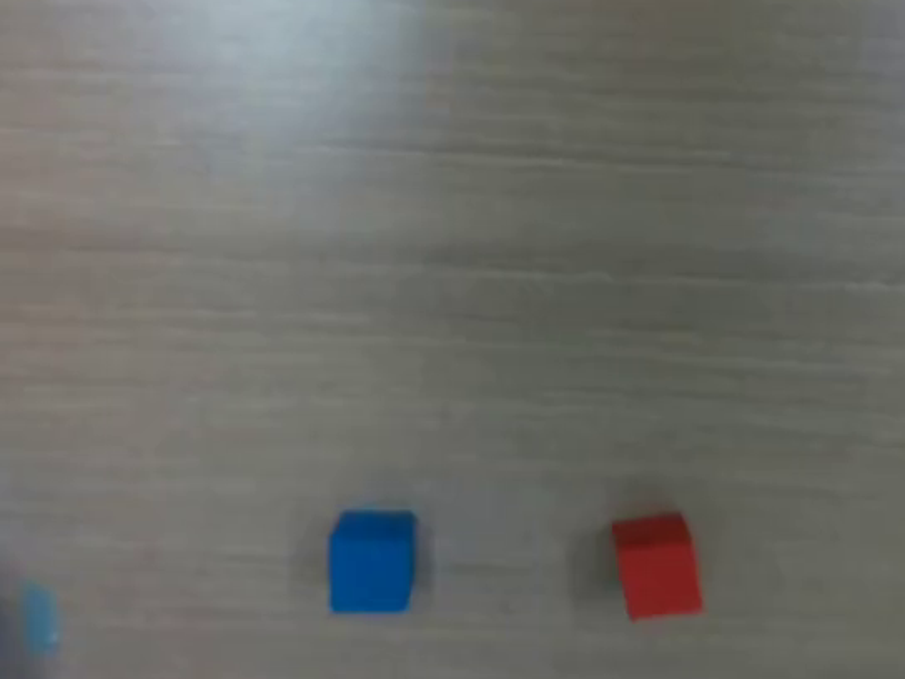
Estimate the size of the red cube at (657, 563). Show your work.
True size ≈ 3.4 cm
Opposite edges: (649, 516), (666, 615)
Apparent size = √((666 − 649)² + (615 − 516)²) = 100 px
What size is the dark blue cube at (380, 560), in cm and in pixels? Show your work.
True size ≈ 2.6 cm
Opposite edges: (330, 560), (413, 560)
Apparent size = 413 − 330 = 83 px
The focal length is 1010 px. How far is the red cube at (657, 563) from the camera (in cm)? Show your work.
Distance from the camera = focal length × true size ÷ apparent size = 1010 × 3.4 ÷ 100 = 34.3 cm
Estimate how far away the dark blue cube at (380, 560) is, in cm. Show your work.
Distance from the camera = focal length × true size ÷ apparent size = 1010 × 2.6 ÷ 83 = 31.6 cm
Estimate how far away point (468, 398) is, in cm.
34.5
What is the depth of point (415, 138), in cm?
32.6
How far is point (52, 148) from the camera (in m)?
0.326
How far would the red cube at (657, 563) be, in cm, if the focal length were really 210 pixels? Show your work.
Distance from the camera = focal length × true size ÷ apparent size = 210 × 3.4 ÷ 100 = 7.1 cm
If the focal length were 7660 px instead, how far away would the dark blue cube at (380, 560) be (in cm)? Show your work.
Distance from the camera = focal length × true size ÷ apparent size = 7660 × 2.6 ÷ 83 = 240.0 cm
